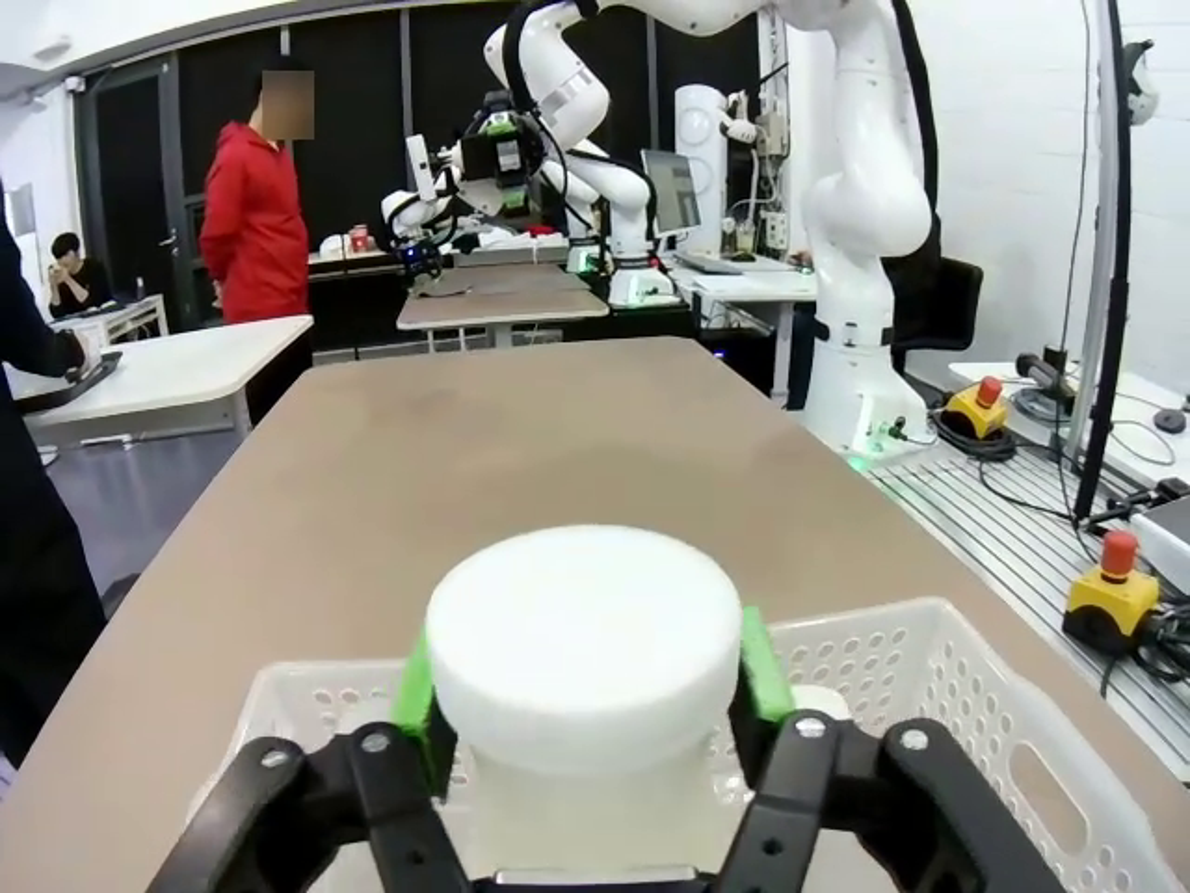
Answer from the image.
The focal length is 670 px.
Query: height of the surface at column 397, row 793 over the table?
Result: It's 155mm up.
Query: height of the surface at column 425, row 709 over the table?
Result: Its height is 153mm.
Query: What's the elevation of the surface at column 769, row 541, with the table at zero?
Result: It's 0mm up.
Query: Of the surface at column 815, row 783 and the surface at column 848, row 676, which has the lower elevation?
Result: The surface at column 848, row 676 is lower.
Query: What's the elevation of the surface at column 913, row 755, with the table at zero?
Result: Its height is 154mm.
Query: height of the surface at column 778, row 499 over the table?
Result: It's 0mm up.
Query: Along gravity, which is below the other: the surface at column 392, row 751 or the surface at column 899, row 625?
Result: It's the surface at column 899, row 625.
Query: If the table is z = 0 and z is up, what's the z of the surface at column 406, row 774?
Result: Its height is 155mm.
